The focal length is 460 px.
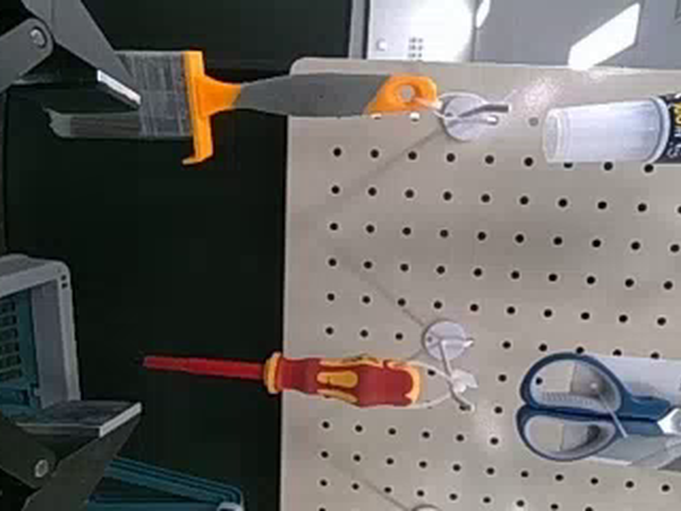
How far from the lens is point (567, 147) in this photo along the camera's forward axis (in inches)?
10.07

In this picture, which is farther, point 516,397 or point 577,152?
point 516,397

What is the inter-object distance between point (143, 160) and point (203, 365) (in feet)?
0.676

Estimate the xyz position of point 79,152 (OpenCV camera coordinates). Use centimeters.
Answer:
(-23.7, -9.4, 42.6)

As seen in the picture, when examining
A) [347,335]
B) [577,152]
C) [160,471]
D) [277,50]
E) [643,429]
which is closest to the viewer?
[577,152]

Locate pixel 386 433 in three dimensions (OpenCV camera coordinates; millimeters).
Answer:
(41, 160, 410)

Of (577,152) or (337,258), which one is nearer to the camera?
(577,152)

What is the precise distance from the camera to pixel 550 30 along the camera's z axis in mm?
374

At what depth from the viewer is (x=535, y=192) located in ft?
1.161

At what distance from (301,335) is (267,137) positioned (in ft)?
0.562

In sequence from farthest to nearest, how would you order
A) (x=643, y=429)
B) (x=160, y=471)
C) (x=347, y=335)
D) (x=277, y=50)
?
(x=277, y=50) → (x=347, y=335) → (x=160, y=471) → (x=643, y=429)

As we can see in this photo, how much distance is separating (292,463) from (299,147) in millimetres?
285

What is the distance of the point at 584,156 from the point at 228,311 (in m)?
0.315

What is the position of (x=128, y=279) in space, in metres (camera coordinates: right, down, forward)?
(-0.198, 0.023, 0.437)

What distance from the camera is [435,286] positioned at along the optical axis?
37.8cm

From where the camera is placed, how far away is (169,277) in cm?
43.1

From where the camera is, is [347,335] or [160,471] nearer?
[160,471]

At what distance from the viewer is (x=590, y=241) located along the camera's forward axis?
355 millimetres

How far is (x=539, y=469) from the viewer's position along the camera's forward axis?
398mm

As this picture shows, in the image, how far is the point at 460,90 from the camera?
0.347 metres

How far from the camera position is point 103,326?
1.471 feet

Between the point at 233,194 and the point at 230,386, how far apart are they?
183mm

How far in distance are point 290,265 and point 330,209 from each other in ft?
0.191
